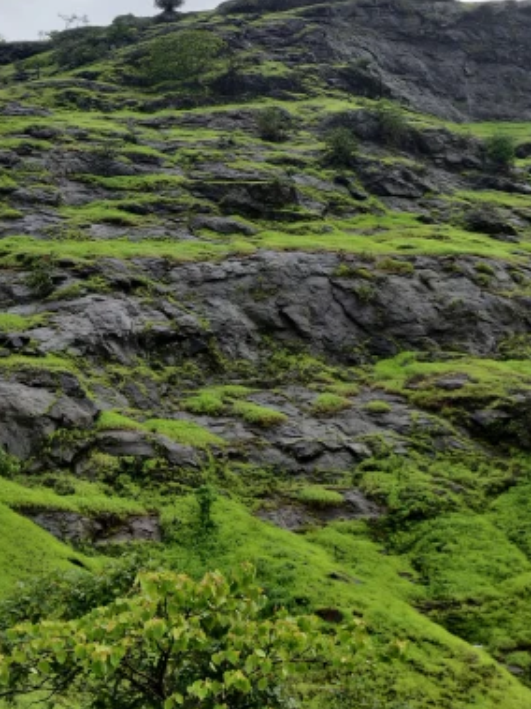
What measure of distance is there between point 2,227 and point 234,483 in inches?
1770

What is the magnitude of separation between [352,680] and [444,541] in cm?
2325

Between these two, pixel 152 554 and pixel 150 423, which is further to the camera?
pixel 150 423

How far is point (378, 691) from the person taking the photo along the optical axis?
24887mm

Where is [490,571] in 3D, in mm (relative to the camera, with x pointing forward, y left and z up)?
(32834, -10651, -10192)

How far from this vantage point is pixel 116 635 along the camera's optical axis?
32.0 ft

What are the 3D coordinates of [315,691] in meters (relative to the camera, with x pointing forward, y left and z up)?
(24.81, -1.79, -11.53)

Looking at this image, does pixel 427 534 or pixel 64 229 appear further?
pixel 64 229

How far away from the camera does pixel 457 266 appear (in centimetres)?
6814

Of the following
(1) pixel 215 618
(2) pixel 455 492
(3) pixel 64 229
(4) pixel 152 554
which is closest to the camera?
(1) pixel 215 618

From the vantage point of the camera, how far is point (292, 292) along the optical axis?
61144 millimetres

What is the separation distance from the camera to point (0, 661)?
8838mm

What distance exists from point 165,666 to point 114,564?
2788mm

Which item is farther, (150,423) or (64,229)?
(64,229)

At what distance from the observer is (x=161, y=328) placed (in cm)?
5349

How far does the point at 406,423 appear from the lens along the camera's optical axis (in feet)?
153

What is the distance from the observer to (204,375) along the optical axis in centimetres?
5176

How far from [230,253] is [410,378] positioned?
73.9 ft

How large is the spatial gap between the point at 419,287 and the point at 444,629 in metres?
40.0

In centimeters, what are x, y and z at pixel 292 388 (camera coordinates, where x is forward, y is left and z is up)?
(5123, -209, -239)

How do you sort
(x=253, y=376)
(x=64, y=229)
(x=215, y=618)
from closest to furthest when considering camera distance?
(x=215, y=618), (x=253, y=376), (x=64, y=229)

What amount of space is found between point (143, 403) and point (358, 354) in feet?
62.6

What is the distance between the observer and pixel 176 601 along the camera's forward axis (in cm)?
950
